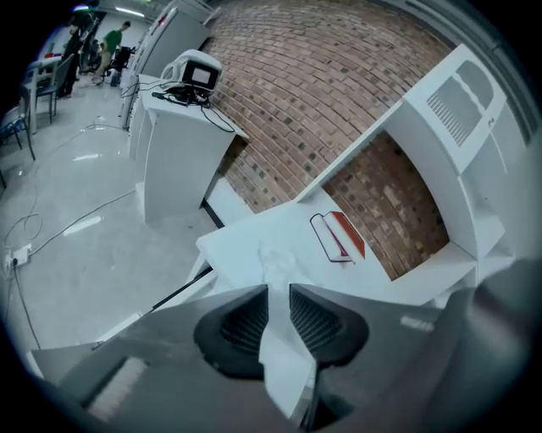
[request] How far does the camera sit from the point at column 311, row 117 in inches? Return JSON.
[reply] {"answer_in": 22.3}
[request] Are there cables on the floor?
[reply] Yes, on the left
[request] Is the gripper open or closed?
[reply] Slightly open
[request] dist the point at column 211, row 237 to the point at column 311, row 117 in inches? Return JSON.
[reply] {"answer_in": 30.0}
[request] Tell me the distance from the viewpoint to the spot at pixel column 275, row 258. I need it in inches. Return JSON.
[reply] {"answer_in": 8.1}
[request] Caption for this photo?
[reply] Gripper over a white desk by a brick-patterned wall
